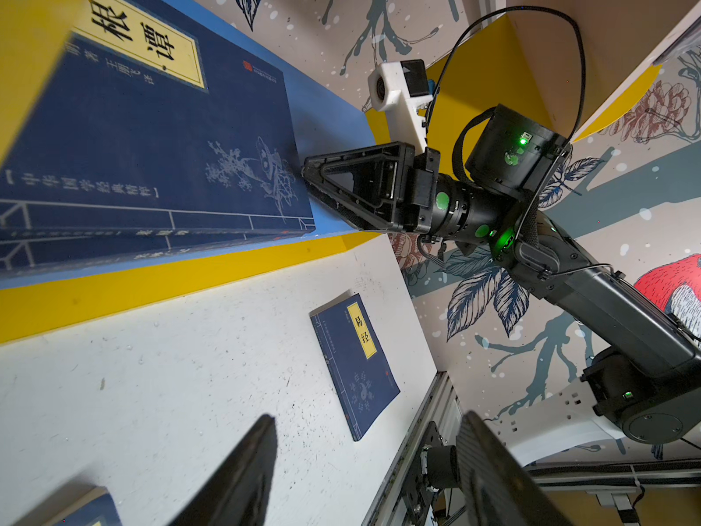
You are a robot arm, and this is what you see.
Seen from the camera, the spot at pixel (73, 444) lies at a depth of 22 centimetres.
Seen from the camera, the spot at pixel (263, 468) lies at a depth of 9 centimetres.
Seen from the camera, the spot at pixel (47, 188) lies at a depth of 11 centimetres.
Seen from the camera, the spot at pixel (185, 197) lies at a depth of 15 centimetres.
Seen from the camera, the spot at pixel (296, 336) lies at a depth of 42 centimetres.
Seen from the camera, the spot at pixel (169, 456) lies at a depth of 26 centimetres.
